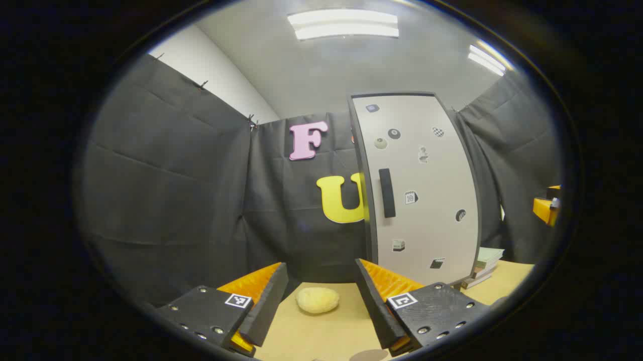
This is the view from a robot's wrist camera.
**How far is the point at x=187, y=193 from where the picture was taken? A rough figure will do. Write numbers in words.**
twenty-four inches

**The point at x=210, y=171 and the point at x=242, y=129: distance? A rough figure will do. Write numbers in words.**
twenty-two inches

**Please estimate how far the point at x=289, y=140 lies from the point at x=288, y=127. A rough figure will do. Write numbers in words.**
six inches

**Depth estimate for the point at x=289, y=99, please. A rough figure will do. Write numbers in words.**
ninety-three inches

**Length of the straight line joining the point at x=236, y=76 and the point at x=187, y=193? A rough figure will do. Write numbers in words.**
seventy-five inches

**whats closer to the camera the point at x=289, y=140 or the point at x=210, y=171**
the point at x=210, y=171

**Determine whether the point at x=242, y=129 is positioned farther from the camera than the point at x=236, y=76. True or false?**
false

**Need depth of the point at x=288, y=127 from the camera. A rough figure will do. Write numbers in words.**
forty-eight inches

